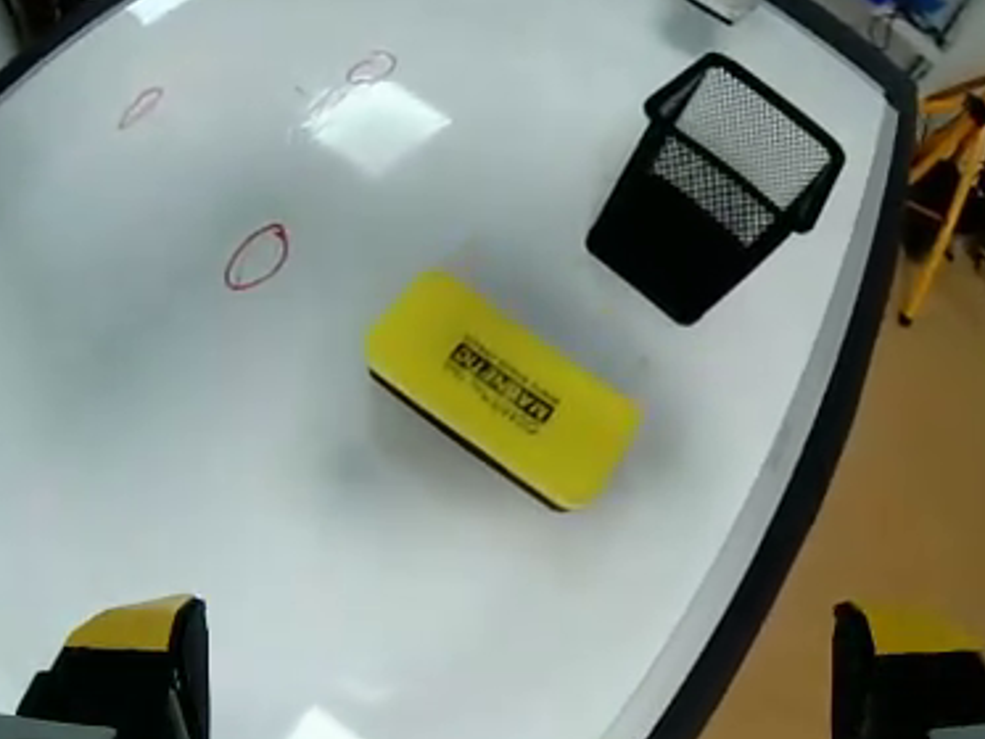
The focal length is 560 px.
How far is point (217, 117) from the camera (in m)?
0.270
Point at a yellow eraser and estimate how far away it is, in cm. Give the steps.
Pixel: (458, 357)
Endpoints: (389, 312), (614, 469)
Span in the image = √((614 - 389)² + (469 - 312)²) = 274 px
Actual span ≈ 10.9 cm
Depth = focal length · actual span / span in the image = 560 · 10.9 / 274 = 22.3 cm
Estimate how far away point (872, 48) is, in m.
0.475
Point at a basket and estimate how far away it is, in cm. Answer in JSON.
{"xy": [732, 172], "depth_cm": 18.7}
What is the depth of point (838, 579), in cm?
107.0
